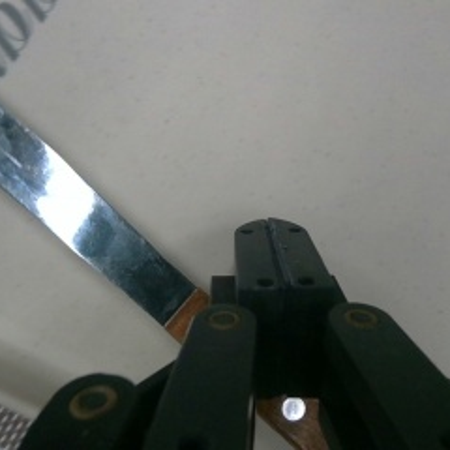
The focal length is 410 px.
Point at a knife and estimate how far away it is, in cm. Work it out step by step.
Position in the image: (17, 160)
Endpoints: (6, 190), (45, 144)
Size in pixels = √((45 − 6)² + (190 − 144)²) = 60 px
Physical size ≈ 1.6 cm
Distance from the camera = focal length × physical size / size in pixels = 410 × 1.6 / 60 = 10.9 cm
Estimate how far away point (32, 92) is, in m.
0.110
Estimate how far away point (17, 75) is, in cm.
11.0
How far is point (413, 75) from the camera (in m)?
0.129
